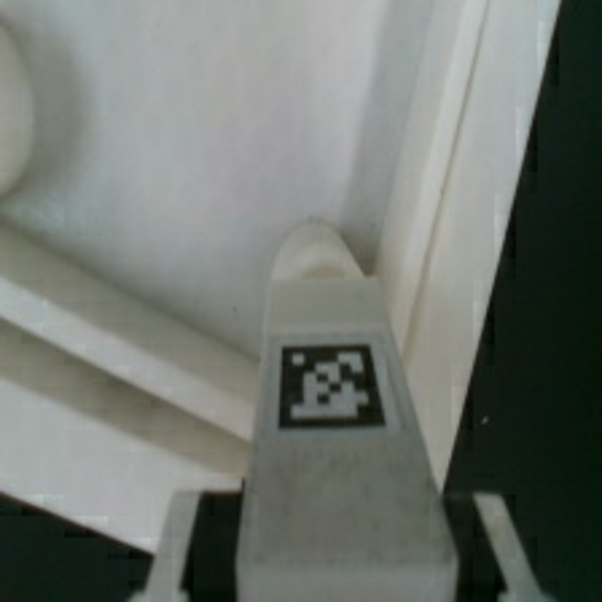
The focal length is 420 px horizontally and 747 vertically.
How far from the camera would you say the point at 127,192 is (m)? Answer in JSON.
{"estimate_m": 0.146}
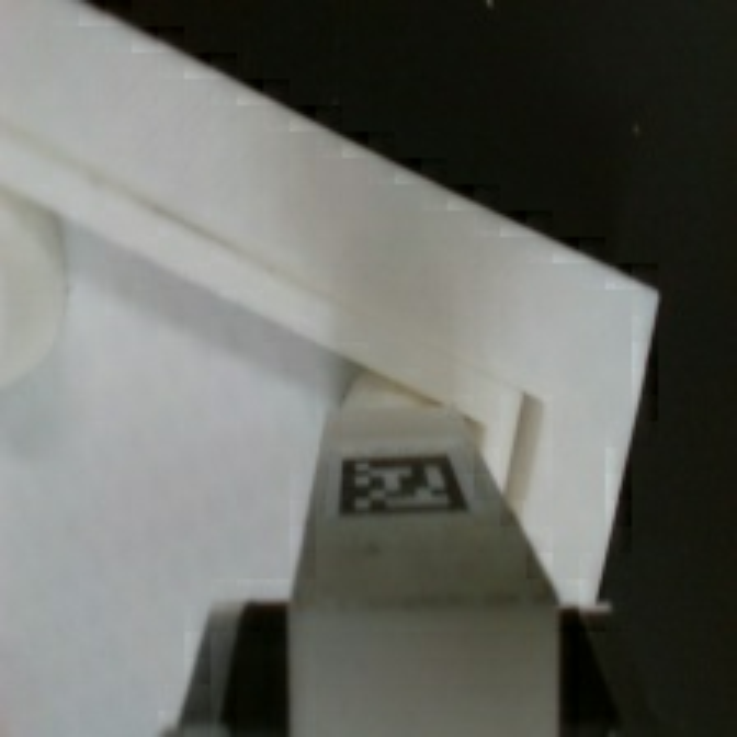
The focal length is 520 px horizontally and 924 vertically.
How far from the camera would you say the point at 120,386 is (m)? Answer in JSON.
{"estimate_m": 0.154}
